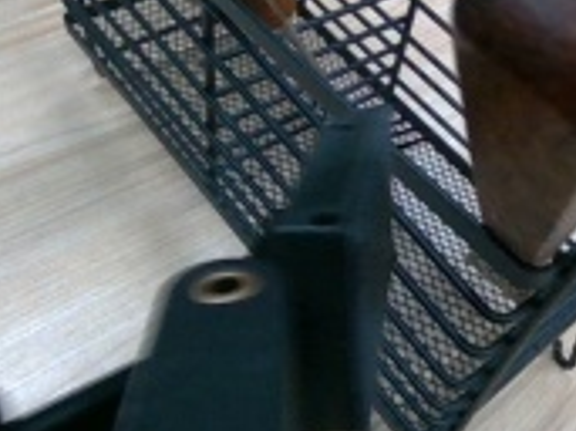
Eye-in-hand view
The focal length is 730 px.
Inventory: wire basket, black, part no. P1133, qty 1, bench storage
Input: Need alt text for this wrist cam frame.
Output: A dark gripper reaches over a black wire basket with brown wooden-looking items, on a pale wood-grain surface.
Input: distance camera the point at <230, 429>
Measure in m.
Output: Around 0.06 m
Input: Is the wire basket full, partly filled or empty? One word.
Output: Partly-filled
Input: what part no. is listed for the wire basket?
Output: The wire basket is listed as part no. P1133.
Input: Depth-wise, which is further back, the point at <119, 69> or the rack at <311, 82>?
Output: The point at <119, 69>
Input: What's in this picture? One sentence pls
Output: It's a slightly blurry close-up of a black wire basket on a light wood-grain surface, with a dark gripper in front and brown objects at the top.
